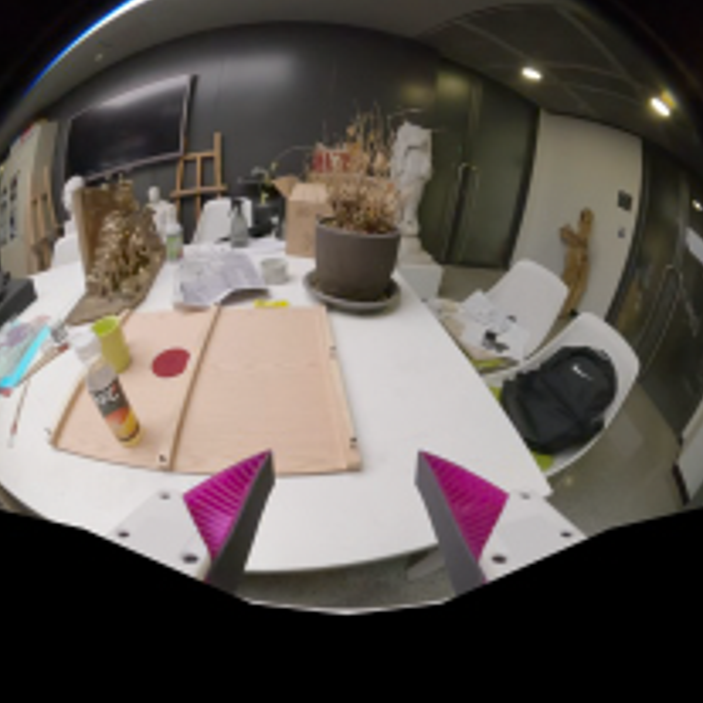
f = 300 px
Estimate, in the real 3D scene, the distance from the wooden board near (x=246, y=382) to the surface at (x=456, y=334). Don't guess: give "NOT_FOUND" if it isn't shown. 1.005 m
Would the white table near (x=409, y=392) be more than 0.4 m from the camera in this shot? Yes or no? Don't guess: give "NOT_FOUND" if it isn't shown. yes
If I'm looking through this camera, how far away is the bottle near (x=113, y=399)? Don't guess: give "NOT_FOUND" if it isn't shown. 0.304 m
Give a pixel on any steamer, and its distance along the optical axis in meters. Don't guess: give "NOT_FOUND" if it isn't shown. NOT_FOUND
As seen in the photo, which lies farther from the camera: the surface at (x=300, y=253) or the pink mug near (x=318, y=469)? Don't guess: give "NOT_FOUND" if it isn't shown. NOT_FOUND
